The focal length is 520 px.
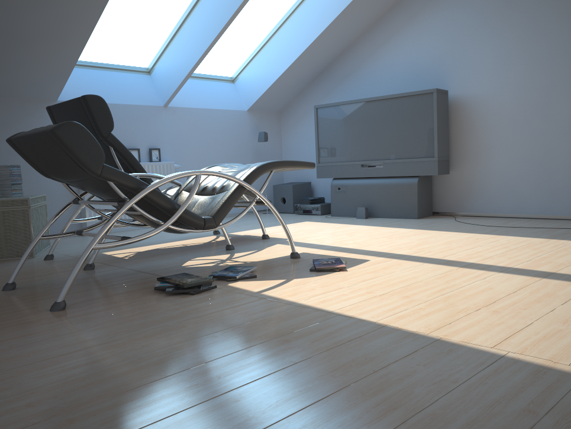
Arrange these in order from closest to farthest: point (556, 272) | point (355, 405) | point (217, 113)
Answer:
point (355, 405), point (556, 272), point (217, 113)

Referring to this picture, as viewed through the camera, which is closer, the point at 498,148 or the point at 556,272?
the point at 556,272

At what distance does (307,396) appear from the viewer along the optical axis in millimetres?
1521

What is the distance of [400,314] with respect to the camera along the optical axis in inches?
90.1

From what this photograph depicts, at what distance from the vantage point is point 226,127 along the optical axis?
7.37 metres

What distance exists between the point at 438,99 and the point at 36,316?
4719mm

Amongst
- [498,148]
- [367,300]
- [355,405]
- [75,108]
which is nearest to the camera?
[355,405]

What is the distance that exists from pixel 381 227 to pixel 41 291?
11.1ft

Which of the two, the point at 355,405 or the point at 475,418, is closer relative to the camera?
the point at 475,418

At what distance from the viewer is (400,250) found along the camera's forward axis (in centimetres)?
393

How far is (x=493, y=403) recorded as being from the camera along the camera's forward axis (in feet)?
4.68

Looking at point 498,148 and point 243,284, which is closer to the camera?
point 243,284

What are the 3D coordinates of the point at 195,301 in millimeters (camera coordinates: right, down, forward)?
(-462, 446, 2692)

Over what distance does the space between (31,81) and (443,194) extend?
469cm

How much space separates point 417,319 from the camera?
2.21 meters

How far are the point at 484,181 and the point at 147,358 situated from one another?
4932 mm

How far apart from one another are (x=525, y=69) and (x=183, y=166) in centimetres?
417

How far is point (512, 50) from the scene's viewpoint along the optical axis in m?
5.55

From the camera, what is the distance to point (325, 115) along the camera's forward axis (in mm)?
6769

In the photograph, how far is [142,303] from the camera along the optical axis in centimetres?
271

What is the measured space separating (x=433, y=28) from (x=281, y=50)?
196cm

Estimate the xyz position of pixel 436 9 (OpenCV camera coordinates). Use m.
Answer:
(1.76, -2.37, 6.11)

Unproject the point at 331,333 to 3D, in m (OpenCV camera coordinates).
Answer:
(0.18, 0.47, 2.08)
